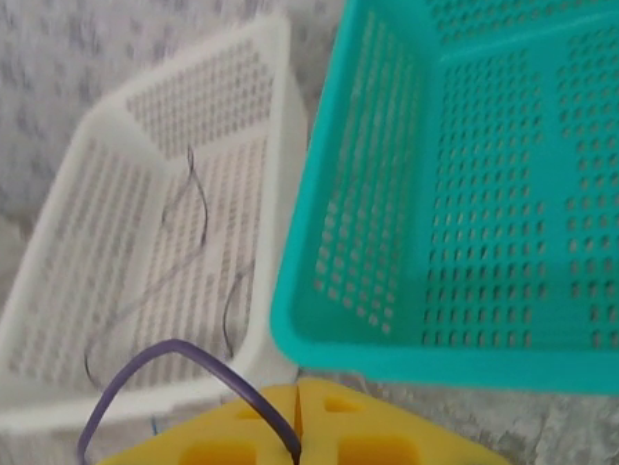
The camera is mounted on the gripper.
Is the point at 194,78 in excess of 120 cm from the lens? Return a boolean. Answer: False
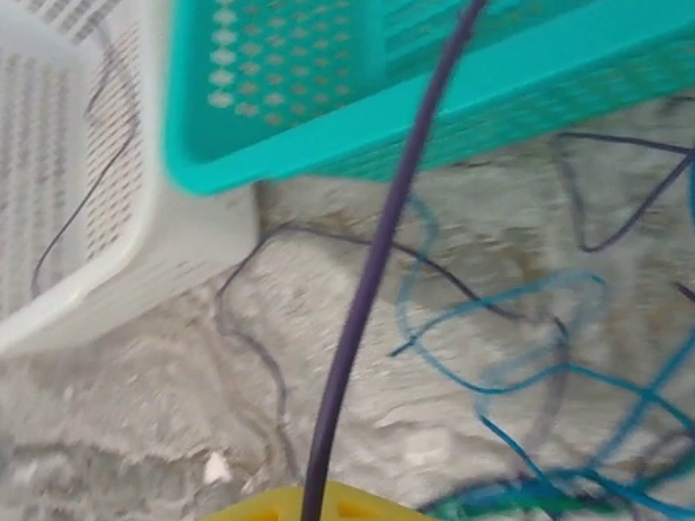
Is the point at 592,35 in excess of 27 cm from the lens? Return a boolean. Answer: False
